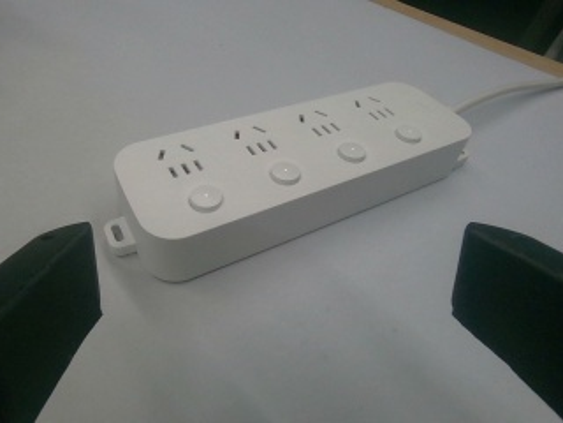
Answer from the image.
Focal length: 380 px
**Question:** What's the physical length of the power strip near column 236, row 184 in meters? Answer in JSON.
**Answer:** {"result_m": 0.207}

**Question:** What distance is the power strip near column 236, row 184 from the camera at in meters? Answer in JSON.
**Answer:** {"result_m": 0.176}

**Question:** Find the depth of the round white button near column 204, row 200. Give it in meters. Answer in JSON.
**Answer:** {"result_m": 0.165}

